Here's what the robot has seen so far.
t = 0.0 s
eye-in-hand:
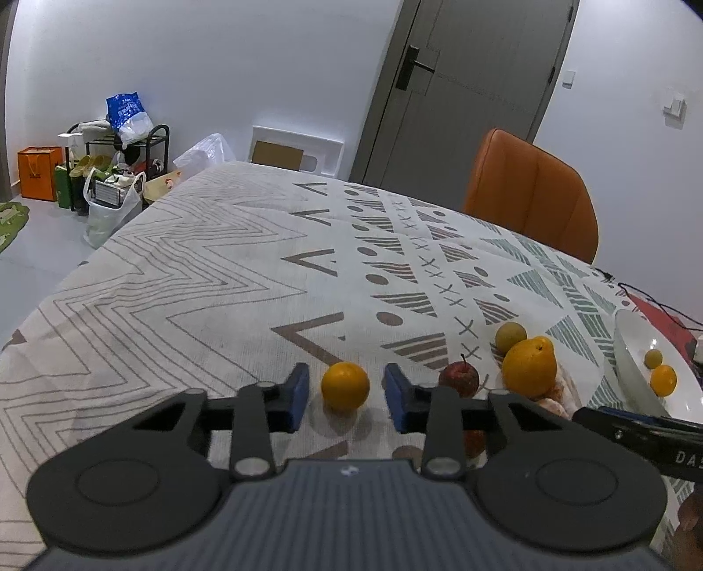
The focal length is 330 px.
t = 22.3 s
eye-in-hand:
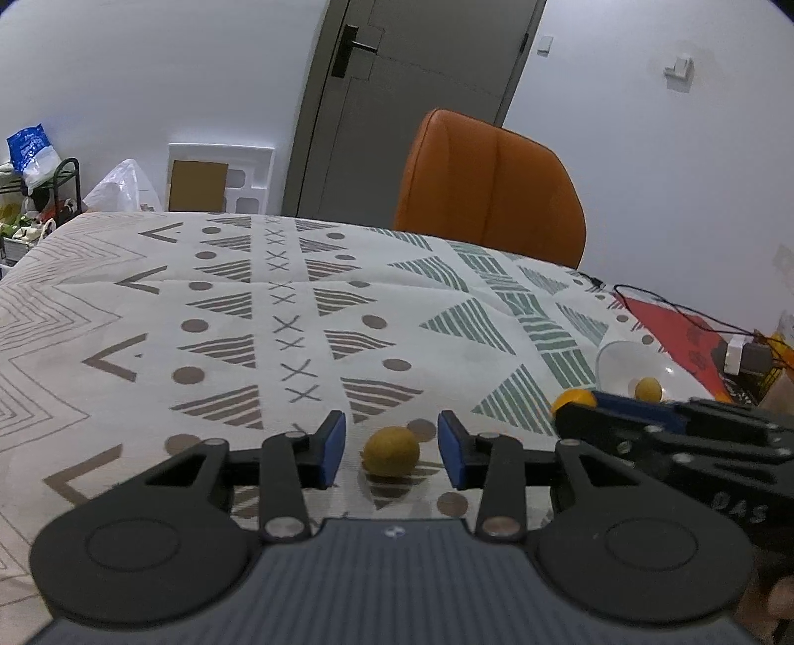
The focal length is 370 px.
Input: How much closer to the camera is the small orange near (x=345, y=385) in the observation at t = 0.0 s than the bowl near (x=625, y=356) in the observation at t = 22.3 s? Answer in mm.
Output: 130 millimetres
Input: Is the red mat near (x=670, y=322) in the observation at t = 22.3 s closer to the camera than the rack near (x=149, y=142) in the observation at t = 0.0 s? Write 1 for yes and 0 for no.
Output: 1
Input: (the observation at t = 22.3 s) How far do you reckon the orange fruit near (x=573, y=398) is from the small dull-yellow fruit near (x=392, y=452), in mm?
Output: 89 millimetres
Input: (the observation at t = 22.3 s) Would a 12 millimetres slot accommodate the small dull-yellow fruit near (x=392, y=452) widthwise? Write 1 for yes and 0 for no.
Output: 0
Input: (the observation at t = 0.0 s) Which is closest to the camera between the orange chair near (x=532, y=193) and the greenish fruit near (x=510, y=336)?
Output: the greenish fruit
